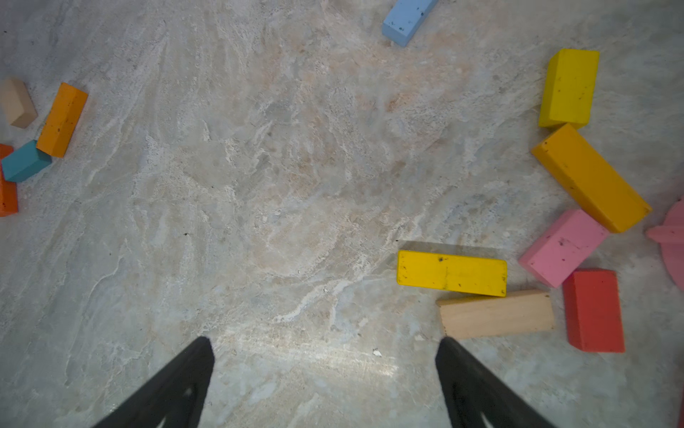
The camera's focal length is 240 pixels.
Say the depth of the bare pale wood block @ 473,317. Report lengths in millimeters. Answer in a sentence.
The bare pale wood block @ 473,317 has a depth from the camera of 215 mm.

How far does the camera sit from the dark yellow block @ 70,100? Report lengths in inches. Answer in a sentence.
The camera sees the dark yellow block @ 70,100 at a depth of 12.0 in.

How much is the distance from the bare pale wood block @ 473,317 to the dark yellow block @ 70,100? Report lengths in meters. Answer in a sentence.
The Euclidean distance from the bare pale wood block @ 473,317 to the dark yellow block @ 70,100 measures 0.517 m.

